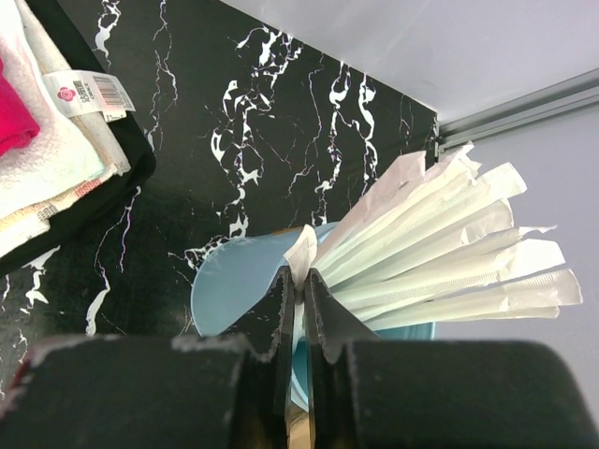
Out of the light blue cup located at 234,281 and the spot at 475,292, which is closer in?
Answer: The spot at 475,292.
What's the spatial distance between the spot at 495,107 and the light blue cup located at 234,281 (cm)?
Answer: 40.0cm.
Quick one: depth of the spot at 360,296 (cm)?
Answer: 20.8cm.
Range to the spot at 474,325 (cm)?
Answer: 43.7cm.
